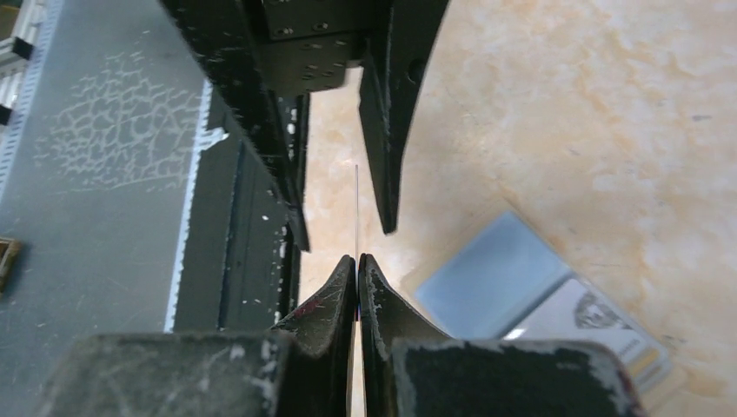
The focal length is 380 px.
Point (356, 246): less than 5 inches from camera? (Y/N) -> N
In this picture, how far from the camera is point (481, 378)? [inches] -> 1.2
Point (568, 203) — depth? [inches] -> 10.8
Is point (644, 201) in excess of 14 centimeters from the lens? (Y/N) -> Y
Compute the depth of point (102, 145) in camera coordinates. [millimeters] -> 478
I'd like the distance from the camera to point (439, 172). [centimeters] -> 31.6
